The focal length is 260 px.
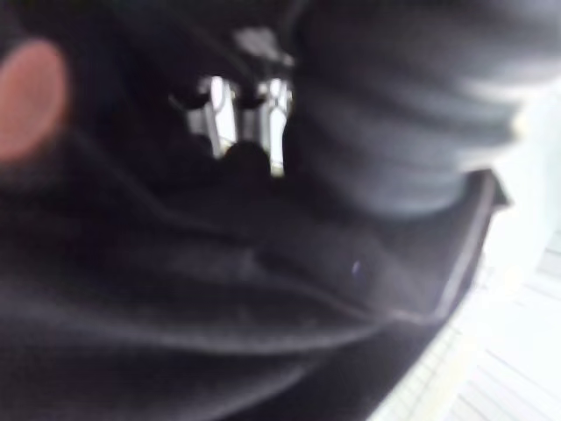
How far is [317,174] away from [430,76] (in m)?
0.05

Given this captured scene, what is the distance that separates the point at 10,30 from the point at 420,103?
0.379 feet

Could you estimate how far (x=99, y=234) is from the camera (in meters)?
0.07

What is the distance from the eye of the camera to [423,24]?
0.242ft

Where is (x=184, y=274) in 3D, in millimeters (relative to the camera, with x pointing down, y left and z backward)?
(15, 27, -70)

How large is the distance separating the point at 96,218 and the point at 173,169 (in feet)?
0.07

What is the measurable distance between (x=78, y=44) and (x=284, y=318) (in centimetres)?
10.1

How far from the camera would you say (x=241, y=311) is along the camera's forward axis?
7.0 centimetres

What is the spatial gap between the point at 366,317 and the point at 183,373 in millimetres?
50

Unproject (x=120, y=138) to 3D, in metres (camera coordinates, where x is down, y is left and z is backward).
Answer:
(-0.023, 0.047, -0.075)

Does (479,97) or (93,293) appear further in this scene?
(479,97)

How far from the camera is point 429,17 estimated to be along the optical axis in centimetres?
7.3

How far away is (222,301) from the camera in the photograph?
0.07 meters

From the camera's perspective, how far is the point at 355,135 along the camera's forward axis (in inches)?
3.71

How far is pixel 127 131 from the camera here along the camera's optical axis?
0.08 meters

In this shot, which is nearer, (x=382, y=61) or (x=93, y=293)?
(x=93, y=293)

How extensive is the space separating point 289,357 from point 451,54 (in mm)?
97

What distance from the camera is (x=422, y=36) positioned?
0.246ft

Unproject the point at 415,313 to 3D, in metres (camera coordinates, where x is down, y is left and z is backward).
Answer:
(0.026, -0.036, -0.073)

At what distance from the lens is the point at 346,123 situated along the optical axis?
0.306 ft
